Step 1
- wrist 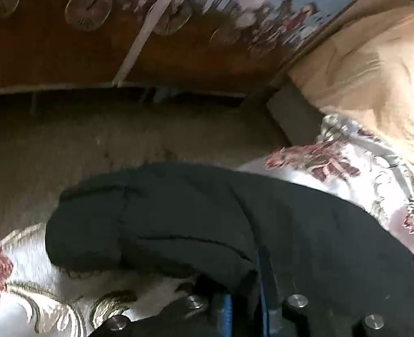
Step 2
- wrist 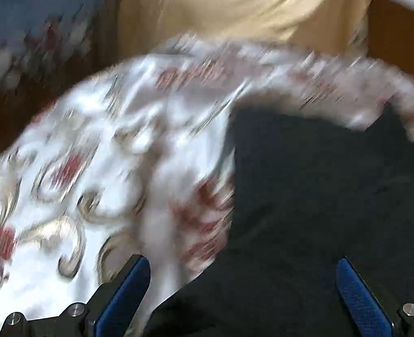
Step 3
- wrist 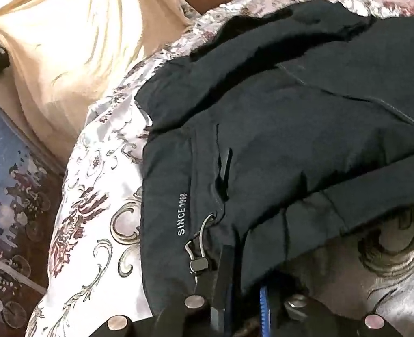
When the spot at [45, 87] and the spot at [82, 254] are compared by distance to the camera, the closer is the spot at [82, 254].
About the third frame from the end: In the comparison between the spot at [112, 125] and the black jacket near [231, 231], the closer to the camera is the black jacket near [231, 231].
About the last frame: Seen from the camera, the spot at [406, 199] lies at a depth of 10.5 centimeters.
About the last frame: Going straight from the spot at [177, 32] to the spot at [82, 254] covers 156.7 centimeters.
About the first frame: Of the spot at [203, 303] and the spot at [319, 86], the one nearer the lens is the spot at [203, 303].
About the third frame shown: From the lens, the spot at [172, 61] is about 57.1 centimeters away.
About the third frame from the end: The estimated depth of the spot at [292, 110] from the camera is 113.0 centimeters.
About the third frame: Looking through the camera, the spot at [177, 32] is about 146.9 centimeters away.
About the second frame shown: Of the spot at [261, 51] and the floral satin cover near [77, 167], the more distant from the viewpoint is the spot at [261, 51].
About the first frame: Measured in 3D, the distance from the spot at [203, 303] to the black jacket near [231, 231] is 5.1 centimeters.
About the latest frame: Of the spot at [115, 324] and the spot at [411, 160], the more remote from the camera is the spot at [411, 160].
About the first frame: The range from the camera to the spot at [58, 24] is 33.3 centimeters.
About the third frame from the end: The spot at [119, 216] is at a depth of 11.7 centimeters.
